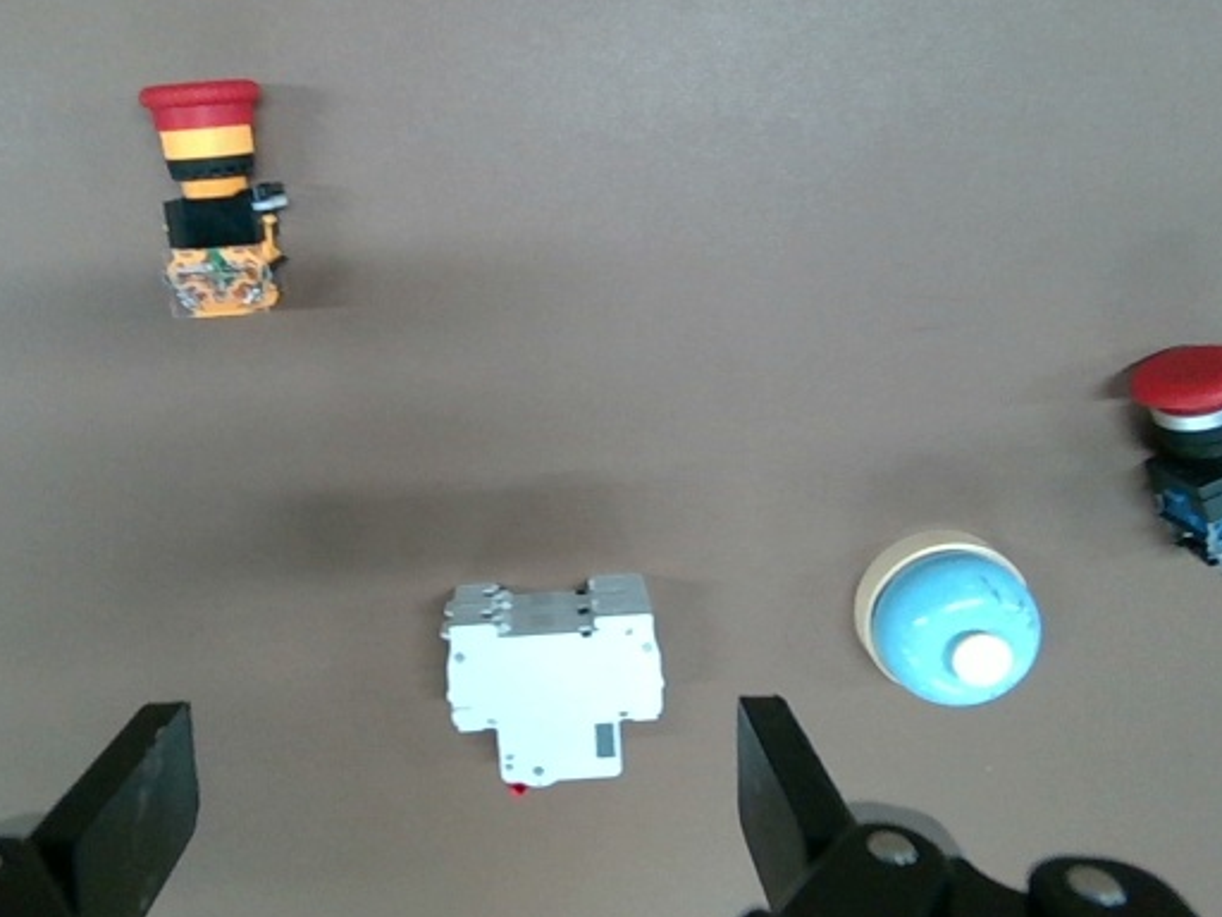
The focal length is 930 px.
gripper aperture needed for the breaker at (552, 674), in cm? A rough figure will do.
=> 8 centimeters.
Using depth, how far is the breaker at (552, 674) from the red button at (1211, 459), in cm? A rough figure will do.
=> 25 centimeters.
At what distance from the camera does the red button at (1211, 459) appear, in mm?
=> 329 millimeters.
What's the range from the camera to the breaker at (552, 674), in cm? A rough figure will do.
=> 33 centimeters.
